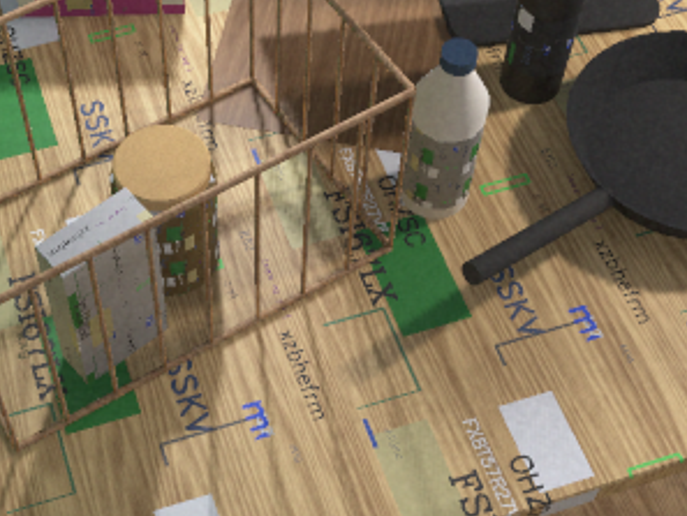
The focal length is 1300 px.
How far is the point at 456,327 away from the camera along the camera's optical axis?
1.155m

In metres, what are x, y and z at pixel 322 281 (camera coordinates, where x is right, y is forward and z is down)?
(-0.019, 1.163, 0.021)

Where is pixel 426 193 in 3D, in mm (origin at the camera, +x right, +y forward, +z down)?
(74, 1187, -58)

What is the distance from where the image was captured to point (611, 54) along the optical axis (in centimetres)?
128.6

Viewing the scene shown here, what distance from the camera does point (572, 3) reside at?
1186mm

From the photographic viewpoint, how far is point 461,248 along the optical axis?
1.201m

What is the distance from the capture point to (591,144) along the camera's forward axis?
4.164 feet

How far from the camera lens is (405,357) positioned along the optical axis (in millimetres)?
1135

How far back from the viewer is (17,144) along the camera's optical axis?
1.240 m

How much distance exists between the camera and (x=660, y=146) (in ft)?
4.173

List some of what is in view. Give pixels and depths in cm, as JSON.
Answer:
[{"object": "bottle", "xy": [549, 5], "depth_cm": 118.6}, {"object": "pan", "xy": [683, 144], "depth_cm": 127.5}]
